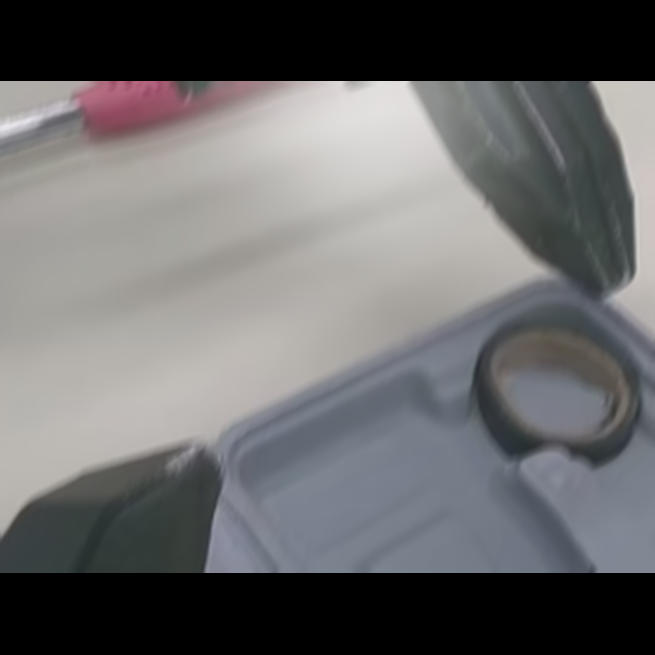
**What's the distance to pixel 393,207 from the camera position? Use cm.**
30

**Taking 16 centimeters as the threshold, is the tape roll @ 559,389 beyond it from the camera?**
yes

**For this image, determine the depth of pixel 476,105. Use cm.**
19

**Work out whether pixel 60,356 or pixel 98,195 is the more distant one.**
pixel 98,195

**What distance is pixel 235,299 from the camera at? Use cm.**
28

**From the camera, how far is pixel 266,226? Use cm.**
30

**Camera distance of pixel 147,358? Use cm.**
26

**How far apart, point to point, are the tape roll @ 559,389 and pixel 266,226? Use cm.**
11

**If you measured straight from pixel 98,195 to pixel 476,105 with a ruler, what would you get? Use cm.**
16

